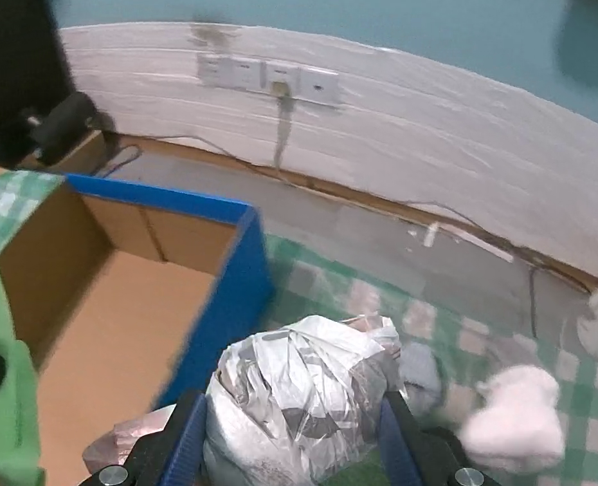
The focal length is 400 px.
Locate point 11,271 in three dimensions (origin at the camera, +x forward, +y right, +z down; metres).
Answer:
(0.305, -0.272, 0.017)

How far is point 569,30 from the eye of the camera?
1.620ft

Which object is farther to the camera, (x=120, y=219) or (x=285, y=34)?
(x=285, y=34)

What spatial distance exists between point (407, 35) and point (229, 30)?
0.376 metres

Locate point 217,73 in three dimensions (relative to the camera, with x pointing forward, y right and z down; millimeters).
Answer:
(867, -188, -406)

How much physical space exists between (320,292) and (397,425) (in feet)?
0.934

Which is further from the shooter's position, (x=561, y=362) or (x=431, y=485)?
(x=561, y=362)

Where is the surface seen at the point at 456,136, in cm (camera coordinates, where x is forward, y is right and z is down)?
(75.7, 32.3, -22.8)

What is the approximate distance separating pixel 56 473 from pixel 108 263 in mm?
234

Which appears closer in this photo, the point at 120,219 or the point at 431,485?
the point at 431,485

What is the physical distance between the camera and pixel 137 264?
409 millimetres

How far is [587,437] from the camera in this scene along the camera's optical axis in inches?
11.65

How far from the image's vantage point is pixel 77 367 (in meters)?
0.330

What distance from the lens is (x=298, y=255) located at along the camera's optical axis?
0.400 metres

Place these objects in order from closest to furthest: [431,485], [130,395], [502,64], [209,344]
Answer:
1. [431,485]
2. [209,344]
3. [130,395]
4. [502,64]

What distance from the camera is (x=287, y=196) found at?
100.1 centimetres

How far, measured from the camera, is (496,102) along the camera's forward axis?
26.20 inches

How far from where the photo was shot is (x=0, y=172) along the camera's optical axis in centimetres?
50.9

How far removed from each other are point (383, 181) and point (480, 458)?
72.8cm

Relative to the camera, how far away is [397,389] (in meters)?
0.117

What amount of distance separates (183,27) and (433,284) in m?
0.815

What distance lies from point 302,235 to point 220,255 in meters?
0.568

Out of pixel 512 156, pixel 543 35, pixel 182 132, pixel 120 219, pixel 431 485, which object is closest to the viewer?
pixel 431 485
